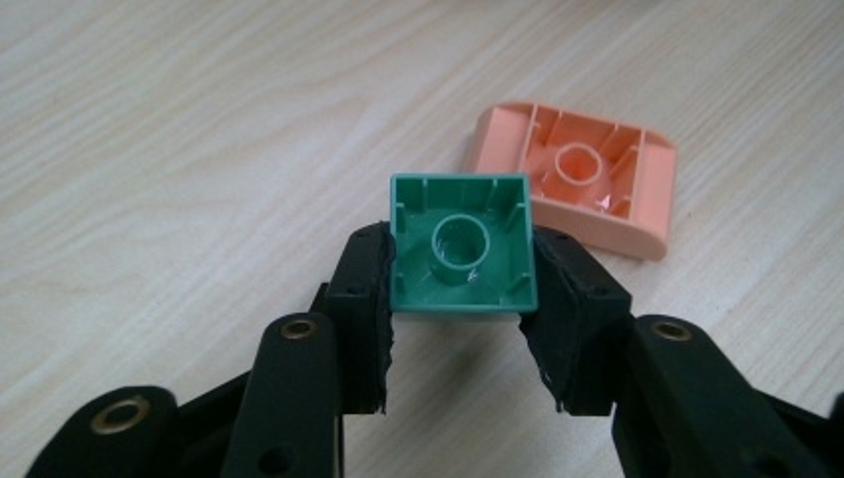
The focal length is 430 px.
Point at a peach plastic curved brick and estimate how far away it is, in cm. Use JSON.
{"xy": [596, 164], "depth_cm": 12.1}
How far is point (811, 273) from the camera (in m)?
0.13
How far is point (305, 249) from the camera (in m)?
0.14
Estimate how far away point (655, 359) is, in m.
0.06
